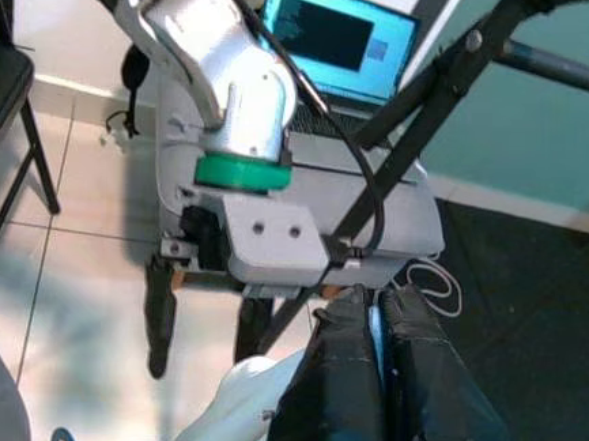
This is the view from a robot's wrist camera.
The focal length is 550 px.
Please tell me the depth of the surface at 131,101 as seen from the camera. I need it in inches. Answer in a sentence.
The z-distance from the camera to the surface at 131,101 is 47.3in.
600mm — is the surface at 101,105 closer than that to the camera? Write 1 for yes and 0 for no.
0
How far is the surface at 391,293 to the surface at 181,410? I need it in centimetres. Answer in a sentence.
The real-world distance between the surface at 391,293 and the surface at 181,410 is approximately 97.4cm.
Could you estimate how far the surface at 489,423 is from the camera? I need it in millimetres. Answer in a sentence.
The camera sees the surface at 489,423 at a depth of 69mm.
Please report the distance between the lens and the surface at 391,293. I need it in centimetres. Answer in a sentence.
In camera coordinates, the surface at 391,293 has a depth of 10.5cm.
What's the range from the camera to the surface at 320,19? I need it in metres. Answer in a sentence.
The camera sees the surface at 320,19 at a depth of 1.049m.
